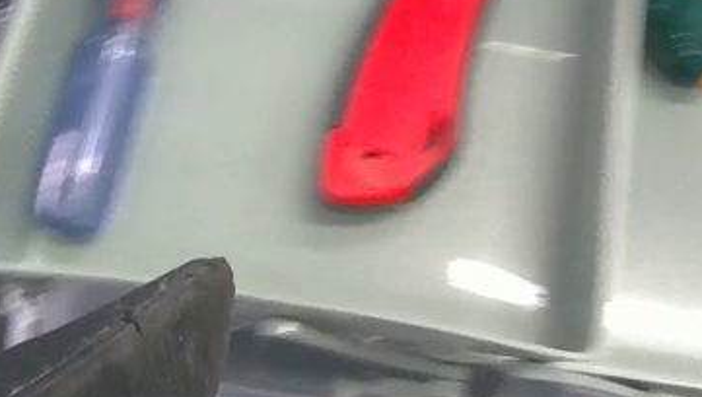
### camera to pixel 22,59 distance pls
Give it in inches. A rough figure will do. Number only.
9

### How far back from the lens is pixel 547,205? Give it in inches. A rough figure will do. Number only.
10

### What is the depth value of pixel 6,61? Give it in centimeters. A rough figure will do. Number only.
23

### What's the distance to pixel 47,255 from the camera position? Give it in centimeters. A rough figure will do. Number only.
25

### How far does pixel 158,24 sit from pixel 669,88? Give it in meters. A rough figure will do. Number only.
0.20

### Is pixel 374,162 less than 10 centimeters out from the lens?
no

